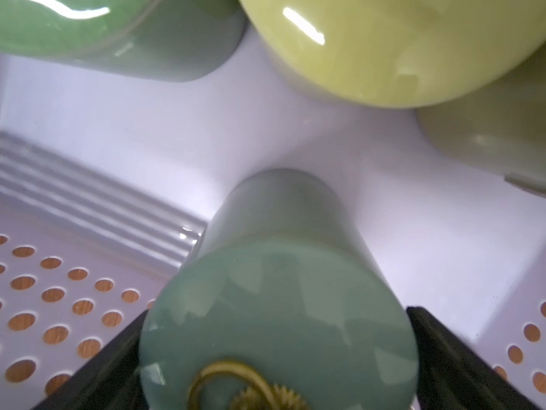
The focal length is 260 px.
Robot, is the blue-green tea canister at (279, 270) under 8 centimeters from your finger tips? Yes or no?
Yes.
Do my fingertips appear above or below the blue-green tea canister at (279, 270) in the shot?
Below.
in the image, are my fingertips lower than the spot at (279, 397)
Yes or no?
No.
